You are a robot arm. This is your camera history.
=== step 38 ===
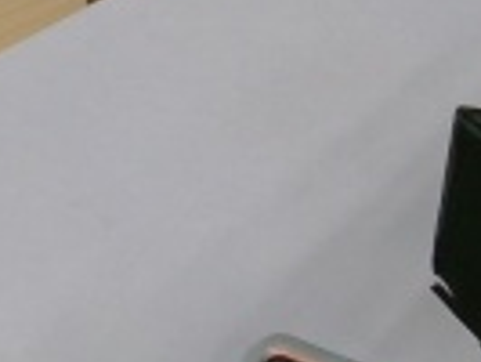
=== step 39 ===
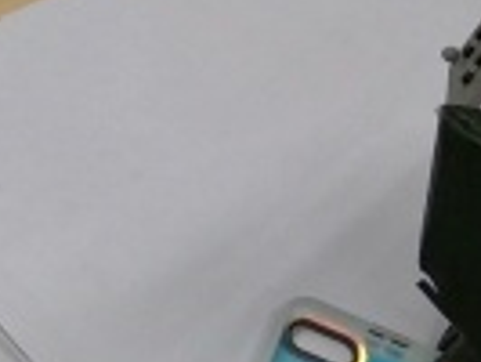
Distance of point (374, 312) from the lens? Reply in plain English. Depth: 34.7 cm.
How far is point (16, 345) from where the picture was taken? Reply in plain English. Looks like 29.9 cm.
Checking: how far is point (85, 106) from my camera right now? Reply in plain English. The depth is 40.4 cm.
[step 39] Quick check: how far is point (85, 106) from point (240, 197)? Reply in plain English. It's about 9.6 cm.
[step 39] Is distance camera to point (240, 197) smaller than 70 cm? Yes
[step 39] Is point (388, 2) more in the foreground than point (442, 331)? No
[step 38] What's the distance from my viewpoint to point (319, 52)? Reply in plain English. Somewhere near 49.8 cm.
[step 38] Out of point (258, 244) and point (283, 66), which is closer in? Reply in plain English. Point (258, 244) is closer to the camera.
